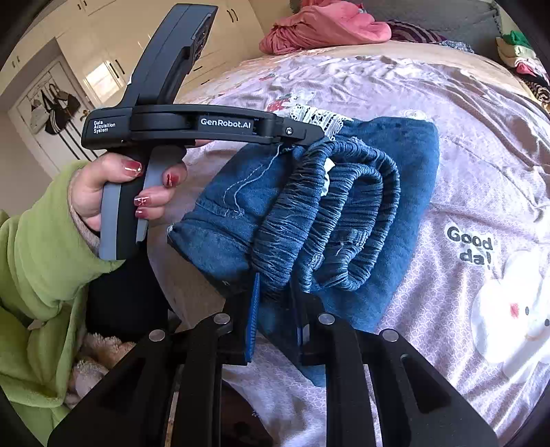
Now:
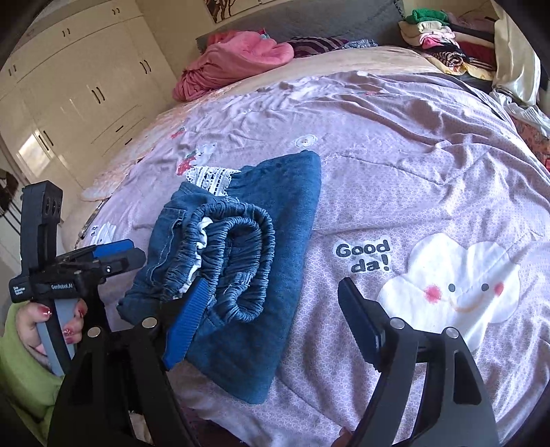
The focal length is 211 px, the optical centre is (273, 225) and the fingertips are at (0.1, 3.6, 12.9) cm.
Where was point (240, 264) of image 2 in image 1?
[351, 217]
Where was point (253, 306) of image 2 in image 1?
[360, 271]
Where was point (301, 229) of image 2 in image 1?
[423, 195]
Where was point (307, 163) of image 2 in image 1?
[429, 132]
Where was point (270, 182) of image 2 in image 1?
[387, 139]
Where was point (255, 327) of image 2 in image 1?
[356, 295]
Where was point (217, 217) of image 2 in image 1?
[338, 160]
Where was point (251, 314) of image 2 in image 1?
[357, 282]
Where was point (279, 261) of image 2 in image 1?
[396, 223]
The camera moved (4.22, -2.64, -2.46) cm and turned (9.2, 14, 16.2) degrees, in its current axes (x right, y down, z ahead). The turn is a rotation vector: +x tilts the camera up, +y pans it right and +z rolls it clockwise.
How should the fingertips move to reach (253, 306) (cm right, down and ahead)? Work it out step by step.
Match in image 1: (360, 271)
Lens distortion: too large to triangulate
Estimated depth ≈ 13.7 cm
Right of the camera ≈ -1.4 cm
Down from the camera ≈ 5.5 cm
Offset = (right, down, depth) - fingertips = (-1.4, 5.5, 13.7) - (0.1, 3.6, 12.9) = (-1.5, 1.9, 0.8) cm
Is that point where the fingertips would close? no
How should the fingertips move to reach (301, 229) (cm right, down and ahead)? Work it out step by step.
Match in image 1: (423, 195)
Lens distortion: too large to triangulate
Estimated depth ≈ 16.5 cm
Right of the camera = (x - centre x) · depth / focal length = (301 - 273) · 16.5 / 211 = 2.2 cm
Down from the camera = (y - centre y) · depth / focal length = (229 - 225) · 16.5 / 211 = 0.3 cm
Offset = (right, down, depth) - fingertips = (2.2, 0.3, 16.5) - (0.1, 3.6, 12.9) = (2.1, -3.3, 3.6) cm
Is that point where the fingertips would close? no
